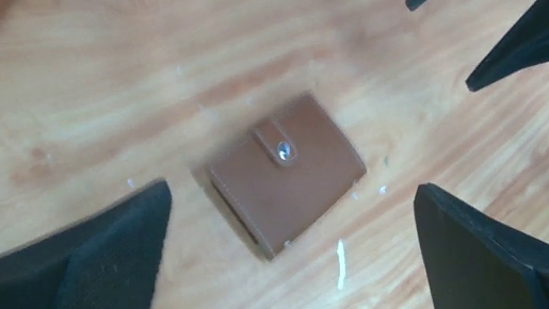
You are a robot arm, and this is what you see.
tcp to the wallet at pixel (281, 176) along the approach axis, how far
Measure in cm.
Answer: 10.1
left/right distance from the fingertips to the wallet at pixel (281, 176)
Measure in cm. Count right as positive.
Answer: -1.2
